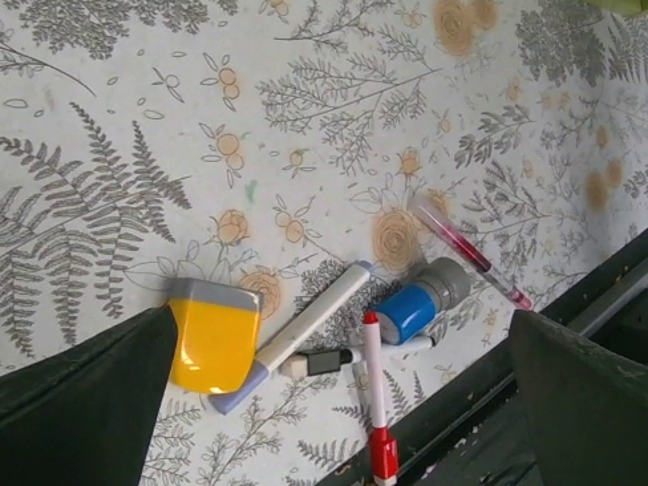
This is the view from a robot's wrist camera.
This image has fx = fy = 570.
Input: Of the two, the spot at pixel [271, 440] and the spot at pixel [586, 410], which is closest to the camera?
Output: The spot at pixel [586, 410].
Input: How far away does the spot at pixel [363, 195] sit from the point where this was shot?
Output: Approximately 359 mm.
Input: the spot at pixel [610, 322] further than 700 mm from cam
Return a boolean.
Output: False
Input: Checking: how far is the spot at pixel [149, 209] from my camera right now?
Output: Approximately 281 mm.
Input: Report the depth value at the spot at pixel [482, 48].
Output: Approximately 438 mm.
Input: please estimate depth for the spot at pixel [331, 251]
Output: Approximately 342 mm.
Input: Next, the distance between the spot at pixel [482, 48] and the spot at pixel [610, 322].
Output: Approximately 277 mm.
